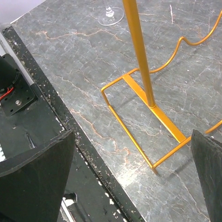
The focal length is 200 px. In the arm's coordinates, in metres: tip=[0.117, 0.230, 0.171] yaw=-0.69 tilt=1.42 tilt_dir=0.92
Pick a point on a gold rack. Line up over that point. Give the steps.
Gold rack: at (138, 50)
Spot straight below the gripper: (158, 180)
Offset right in the picture: about 0.006 m (measured in the arm's xy plane; from this camera angle, the point appears left of the landing spot)
Offset up in the picture: about 0.085 m
Picture right, in the arm's axes = (cos(yaw), sin(yaw)) = (cos(-0.69), sin(-0.69)) = (0.771, -0.637)
Picture up, in the arm's axes = (-sin(yaw), cos(yaw)) = (0.637, 0.771)
Move = offset right * picture right + offset up * picture up = 0.006 * (0.771, -0.637) + 0.085 * (0.637, 0.771) = (0.059, 0.062) m
Target = tip + move = (0.117, 0.230) + (0.059, 0.062) = (0.176, 0.292) m
Length of the move = sqrt(0.059^2 + 0.062^2) = 0.086 m
Lined up already (within 0.02 m)? 0.086 >= 0.02, so no
